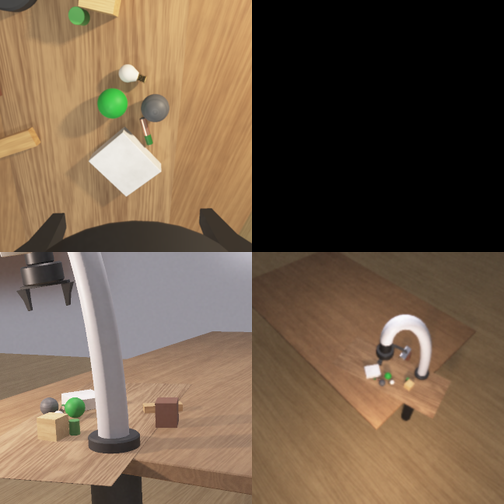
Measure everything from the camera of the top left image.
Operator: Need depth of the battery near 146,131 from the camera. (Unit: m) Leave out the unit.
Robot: 0.348
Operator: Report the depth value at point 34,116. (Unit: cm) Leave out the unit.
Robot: 37.2
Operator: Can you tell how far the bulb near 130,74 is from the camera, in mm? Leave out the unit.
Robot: 307
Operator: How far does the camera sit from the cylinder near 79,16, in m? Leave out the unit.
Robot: 0.285
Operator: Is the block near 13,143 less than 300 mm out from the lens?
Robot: No.
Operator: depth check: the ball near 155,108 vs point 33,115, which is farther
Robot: point 33,115
